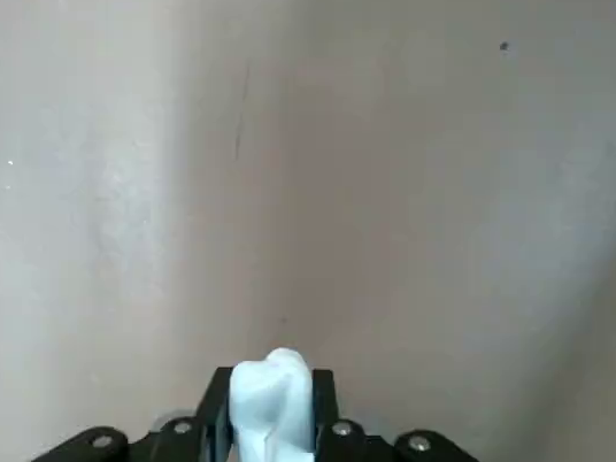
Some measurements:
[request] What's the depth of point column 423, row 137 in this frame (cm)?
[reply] 21 cm.
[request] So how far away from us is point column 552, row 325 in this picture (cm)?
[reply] 25 cm.
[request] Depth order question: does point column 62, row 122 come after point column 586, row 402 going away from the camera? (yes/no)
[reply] No.
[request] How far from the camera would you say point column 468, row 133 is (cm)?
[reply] 21 cm.
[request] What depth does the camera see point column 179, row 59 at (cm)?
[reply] 20 cm.
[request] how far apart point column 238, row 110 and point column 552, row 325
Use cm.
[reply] 21 cm.
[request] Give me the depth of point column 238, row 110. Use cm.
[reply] 21 cm.
